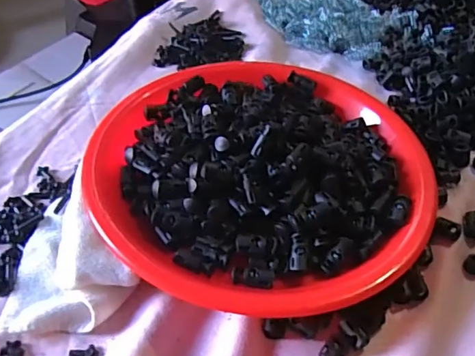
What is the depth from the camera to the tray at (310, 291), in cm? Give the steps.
Edge pixels: (82, 190), (438, 190)
Physical span across the view ≈ 27.6 cm
Span in pixels = 438 − 82 = 356 px
Focal length ≈ 490 px
Distance from the camera = focal length × physical span ÷ span in pixels = 490 × 27.6 ÷ 356 = 38.0 cm
